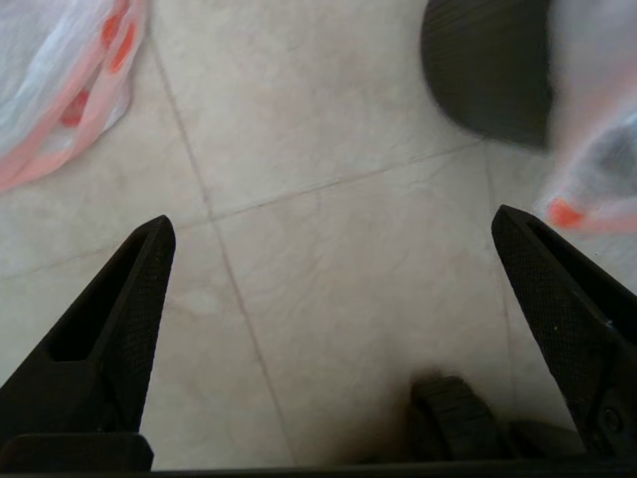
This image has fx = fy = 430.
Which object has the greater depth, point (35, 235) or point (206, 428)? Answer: Point (206, 428).
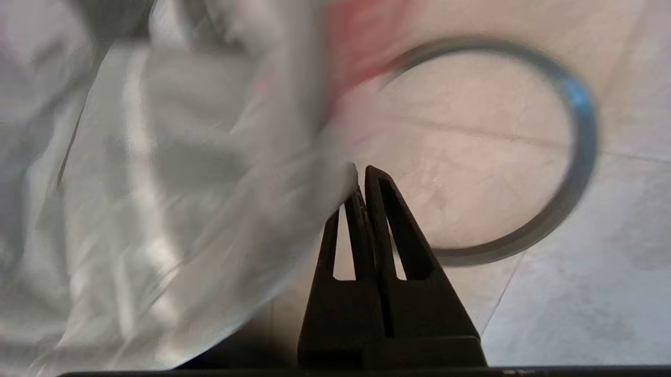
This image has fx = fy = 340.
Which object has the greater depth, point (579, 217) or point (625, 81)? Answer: Point (579, 217).
